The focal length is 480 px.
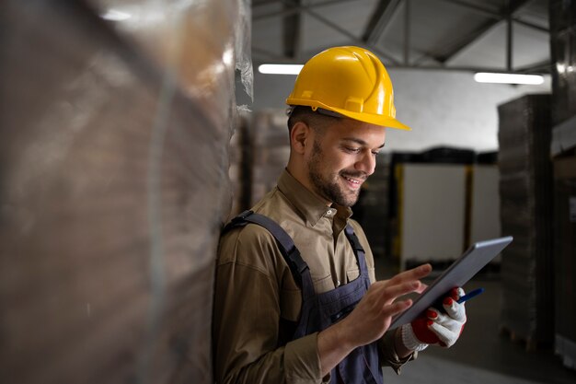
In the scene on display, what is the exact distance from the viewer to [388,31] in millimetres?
10922

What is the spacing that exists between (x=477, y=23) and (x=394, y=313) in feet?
32.3

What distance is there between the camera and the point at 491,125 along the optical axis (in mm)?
12133

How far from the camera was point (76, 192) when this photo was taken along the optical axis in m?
0.45

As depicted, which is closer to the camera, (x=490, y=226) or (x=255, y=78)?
(x=490, y=226)

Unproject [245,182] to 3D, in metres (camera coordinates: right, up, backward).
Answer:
(-0.41, 0.09, -4.52)

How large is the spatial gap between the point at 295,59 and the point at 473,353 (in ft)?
19.5

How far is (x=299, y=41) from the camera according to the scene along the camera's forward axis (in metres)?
8.87

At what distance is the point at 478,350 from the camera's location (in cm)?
425

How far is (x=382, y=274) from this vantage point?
24.5 feet

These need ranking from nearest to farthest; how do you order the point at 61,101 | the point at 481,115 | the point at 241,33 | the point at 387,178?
1. the point at 61,101
2. the point at 241,33
3. the point at 387,178
4. the point at 481,115

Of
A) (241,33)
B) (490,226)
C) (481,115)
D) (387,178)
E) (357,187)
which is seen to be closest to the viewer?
(241,33)

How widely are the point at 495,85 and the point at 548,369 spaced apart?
9.92 m

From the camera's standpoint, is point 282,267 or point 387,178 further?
point 387,178

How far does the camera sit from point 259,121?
4426 millimetres

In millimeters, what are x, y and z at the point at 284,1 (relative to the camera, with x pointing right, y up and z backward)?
(-59, 3491, -8734)

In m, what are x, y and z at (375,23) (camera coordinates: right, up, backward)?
(1.97, 3.78, -10.70)

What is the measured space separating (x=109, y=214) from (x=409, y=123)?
12.3 meters

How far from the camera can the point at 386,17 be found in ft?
33.0

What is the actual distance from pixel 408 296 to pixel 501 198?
1.41m

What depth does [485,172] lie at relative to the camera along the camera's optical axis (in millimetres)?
7668

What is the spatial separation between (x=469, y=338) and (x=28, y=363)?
4775mm

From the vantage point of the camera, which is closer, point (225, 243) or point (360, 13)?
point (225, 243)
